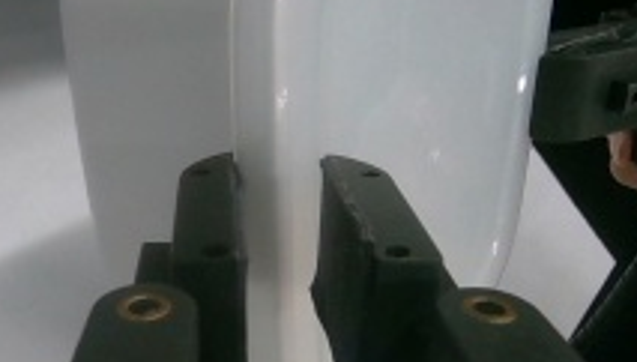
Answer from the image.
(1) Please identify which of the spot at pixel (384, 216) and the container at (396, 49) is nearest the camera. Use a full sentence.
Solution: Of the spot at pixel (384, 216) and the container at (396, 49), the shallower in depth is the spot at pixel (384, 216).
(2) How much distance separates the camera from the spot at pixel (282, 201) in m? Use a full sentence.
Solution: The photo places the spot at pixel (282, 201) at a depth of 0.12 metres.
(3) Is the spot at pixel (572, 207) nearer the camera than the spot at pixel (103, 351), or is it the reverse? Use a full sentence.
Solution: Comparing the spot at pixel (572, 207) with the spot at pixel (103, 351), the nearer to the camera is the spot at pixel (103, 351).
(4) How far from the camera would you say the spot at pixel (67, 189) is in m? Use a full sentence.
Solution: Measured from the camera, the spot at pixel (67, 189) is 0.23 metres away.
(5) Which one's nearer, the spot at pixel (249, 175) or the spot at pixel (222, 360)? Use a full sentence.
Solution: Depth-wise, of the spot at pixel (249, 175) and the spot at pixel (222, 360), the nearer is the spot at pixel (222, 360).
